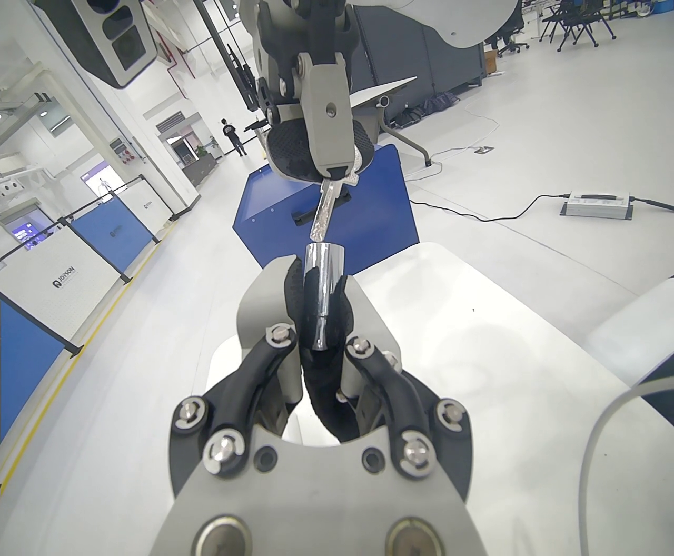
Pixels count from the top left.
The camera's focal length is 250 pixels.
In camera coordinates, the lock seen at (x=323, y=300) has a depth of 0.4 feet.
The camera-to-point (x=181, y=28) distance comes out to 17.6 feet.
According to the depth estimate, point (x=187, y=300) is 7.8 feet from the camera.
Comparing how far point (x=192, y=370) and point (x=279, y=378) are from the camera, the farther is point (x=192, y=370).
